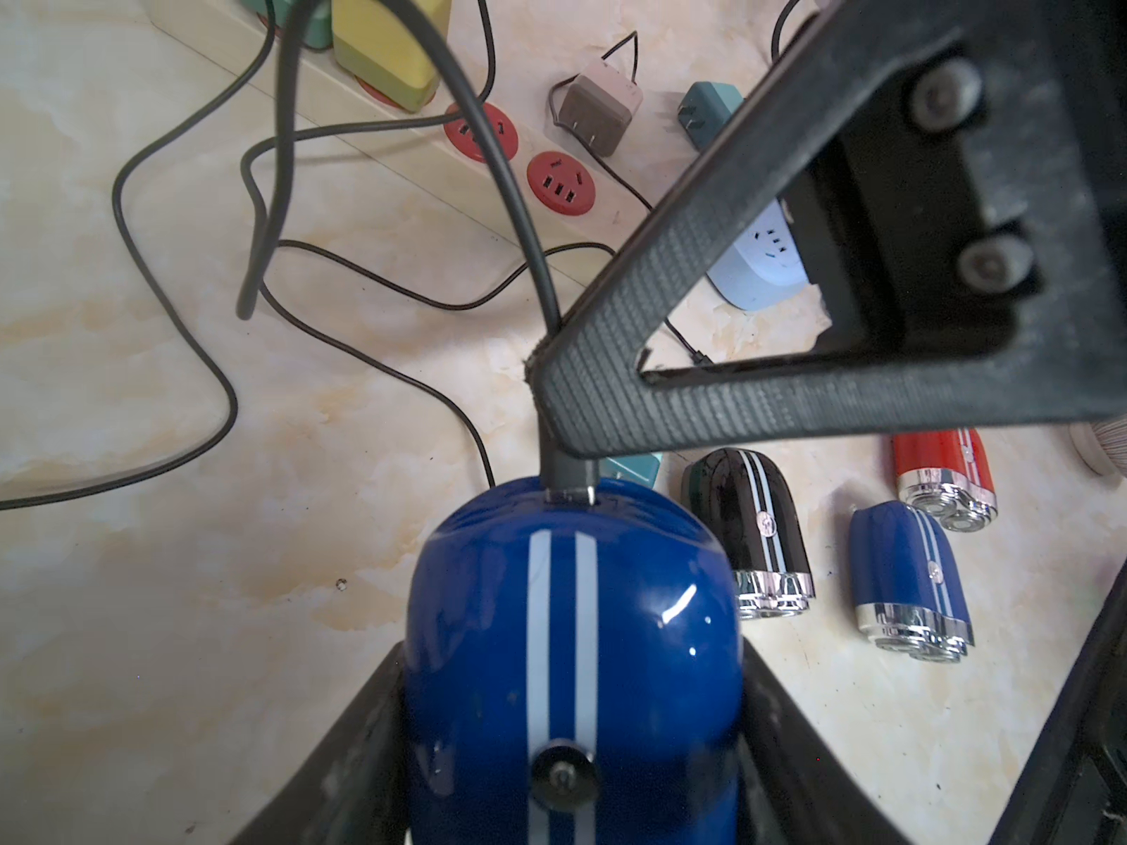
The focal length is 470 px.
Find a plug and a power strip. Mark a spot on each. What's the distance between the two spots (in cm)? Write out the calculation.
Plug: pixel (601, 103), depth ≈ 28.6 cm
Power strip: pixel (215, 27), depth ≈ 20.6 cm
Offset in the image plane ≈ 17.7 cm
Depth offset = 28.6 - 20.6 = 8.0 cm
Total distance = √(offset in the image plane² + depth offset²) = √(17.7² + 8.0²) = 19.4 cm
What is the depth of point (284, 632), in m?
0.152
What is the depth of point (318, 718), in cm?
14.8
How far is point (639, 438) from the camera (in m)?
0.068
